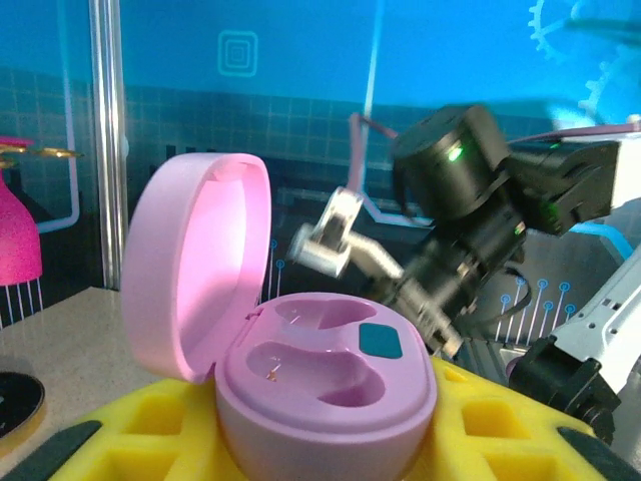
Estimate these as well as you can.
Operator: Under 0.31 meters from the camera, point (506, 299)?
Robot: No.
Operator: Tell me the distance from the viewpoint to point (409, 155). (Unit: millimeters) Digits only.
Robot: 256
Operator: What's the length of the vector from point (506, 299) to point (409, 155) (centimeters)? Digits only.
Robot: 54.5
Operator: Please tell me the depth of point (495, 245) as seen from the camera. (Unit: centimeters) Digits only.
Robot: 27.9
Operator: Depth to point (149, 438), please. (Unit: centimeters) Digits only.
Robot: 5.9
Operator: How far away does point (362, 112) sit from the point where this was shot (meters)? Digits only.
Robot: 0.680
